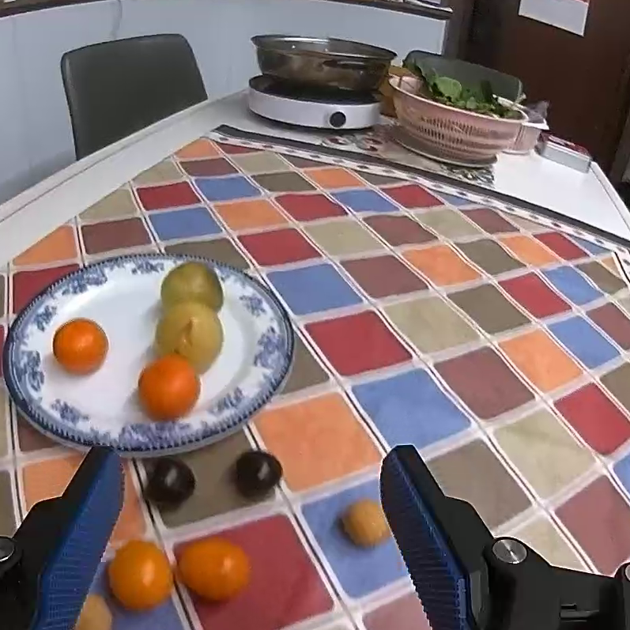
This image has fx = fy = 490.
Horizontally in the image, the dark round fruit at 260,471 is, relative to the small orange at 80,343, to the right.
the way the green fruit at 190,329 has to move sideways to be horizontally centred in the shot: right.
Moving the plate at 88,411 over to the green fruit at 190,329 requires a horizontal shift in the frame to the right.
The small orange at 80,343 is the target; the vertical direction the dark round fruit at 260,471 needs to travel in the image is up.
